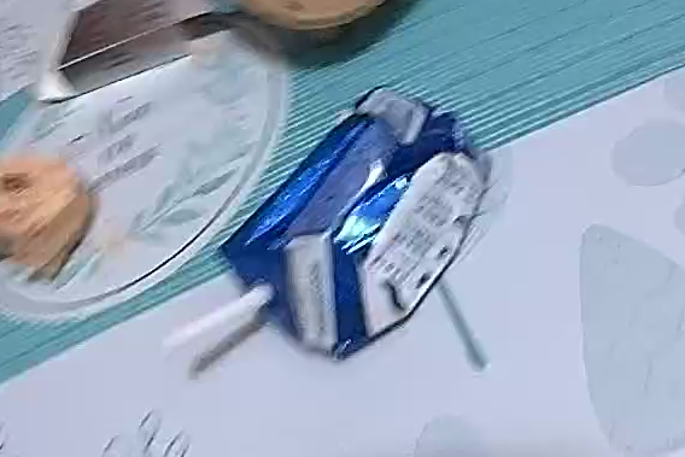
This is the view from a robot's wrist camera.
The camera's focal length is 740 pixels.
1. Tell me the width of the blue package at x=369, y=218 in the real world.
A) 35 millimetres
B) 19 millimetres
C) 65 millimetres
C
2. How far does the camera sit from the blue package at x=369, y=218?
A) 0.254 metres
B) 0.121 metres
A
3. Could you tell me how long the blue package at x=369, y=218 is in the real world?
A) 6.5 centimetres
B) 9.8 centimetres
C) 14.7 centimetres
B
